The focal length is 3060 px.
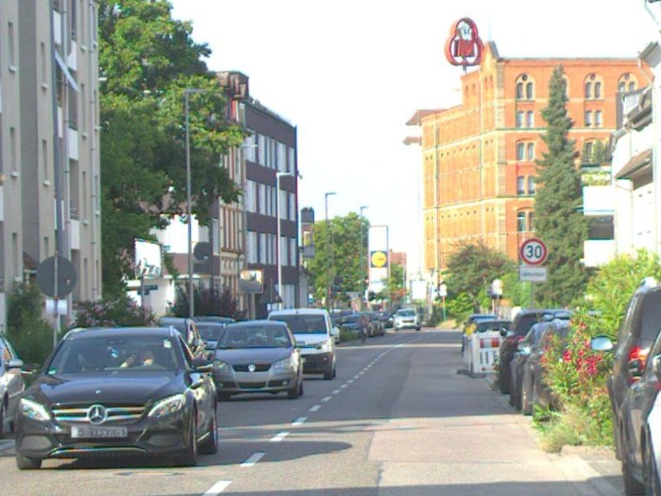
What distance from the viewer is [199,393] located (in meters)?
30.7

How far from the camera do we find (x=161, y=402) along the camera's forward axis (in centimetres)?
3058

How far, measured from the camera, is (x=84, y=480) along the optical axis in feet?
90.3

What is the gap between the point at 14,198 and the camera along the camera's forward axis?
248 ft

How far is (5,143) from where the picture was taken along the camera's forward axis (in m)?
76.0

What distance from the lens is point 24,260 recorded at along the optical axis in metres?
78.8

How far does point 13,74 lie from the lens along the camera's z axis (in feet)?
249

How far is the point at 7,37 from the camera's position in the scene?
7604 centimetres
